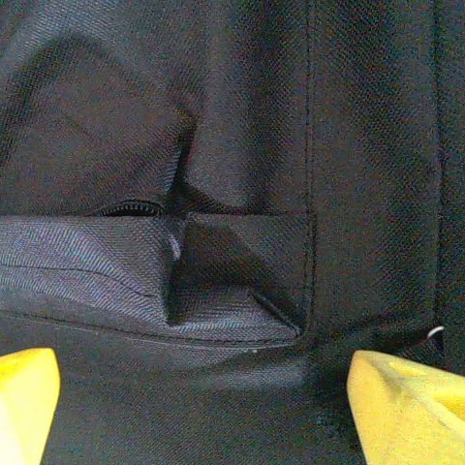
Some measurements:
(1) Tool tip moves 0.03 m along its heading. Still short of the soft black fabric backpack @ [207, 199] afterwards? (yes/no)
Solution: Yes
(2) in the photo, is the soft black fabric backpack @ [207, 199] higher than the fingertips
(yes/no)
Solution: Yes
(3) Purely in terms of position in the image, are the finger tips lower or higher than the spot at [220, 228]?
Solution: Lower
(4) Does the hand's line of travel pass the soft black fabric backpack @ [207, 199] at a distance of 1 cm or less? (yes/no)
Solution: No
